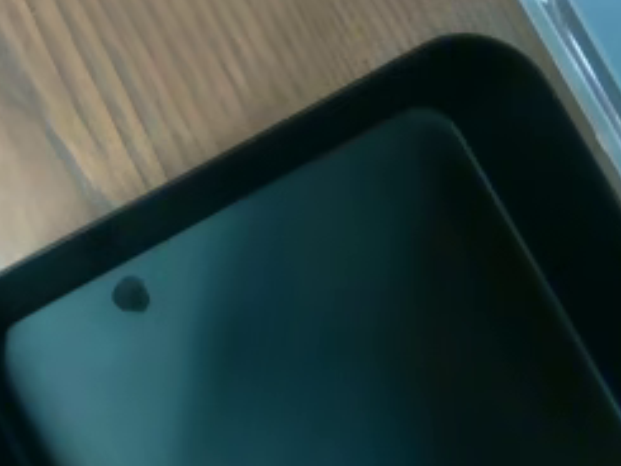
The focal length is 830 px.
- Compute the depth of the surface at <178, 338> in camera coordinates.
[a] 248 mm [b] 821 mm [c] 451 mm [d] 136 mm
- a
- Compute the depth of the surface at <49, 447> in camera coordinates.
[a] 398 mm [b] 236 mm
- b
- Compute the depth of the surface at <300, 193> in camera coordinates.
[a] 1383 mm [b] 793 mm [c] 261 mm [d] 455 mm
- c
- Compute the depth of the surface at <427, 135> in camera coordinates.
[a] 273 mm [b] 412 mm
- a
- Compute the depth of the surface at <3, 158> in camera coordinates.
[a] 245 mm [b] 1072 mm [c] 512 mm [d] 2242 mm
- a
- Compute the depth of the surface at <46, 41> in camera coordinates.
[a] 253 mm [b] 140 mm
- a
